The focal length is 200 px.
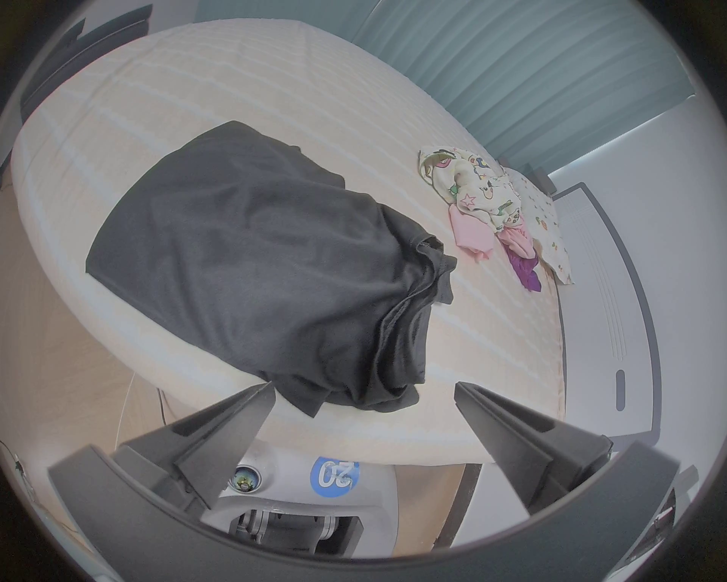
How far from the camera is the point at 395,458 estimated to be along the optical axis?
0.582 ft

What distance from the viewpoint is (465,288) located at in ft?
0.973

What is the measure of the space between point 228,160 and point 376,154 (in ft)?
0.770

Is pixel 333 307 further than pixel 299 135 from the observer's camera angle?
No

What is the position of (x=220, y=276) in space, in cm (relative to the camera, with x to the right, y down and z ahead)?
(-9.6, -1.0, 11.6)

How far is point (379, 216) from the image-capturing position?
0.212m

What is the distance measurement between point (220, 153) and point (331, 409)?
23.8 centimetres

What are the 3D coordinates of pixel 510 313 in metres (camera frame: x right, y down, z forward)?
(0.332, 0.050, 0.376)

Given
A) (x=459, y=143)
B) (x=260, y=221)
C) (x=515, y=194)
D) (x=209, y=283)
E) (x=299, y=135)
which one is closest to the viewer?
(x=209, y=283)

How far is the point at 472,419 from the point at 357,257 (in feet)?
0.470

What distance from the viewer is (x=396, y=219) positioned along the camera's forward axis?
213 millimetres

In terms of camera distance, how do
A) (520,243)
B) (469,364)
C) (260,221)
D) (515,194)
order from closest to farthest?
(260,221), (469,364), (515,194), (520,243)

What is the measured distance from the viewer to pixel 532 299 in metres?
0.500

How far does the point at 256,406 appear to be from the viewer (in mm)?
74

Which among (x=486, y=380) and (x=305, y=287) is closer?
(x=305, y=287)

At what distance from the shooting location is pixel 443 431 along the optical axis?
0.200m

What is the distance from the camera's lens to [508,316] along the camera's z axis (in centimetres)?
36.8

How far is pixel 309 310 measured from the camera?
138mm

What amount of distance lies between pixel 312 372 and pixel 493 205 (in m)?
0.391

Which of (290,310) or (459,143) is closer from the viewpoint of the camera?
(290,310)

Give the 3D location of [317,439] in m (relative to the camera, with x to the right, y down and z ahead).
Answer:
(-0.038, 0.128, 0.144)

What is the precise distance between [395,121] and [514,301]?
516 millimetres

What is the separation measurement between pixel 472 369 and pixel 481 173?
0.379 meters
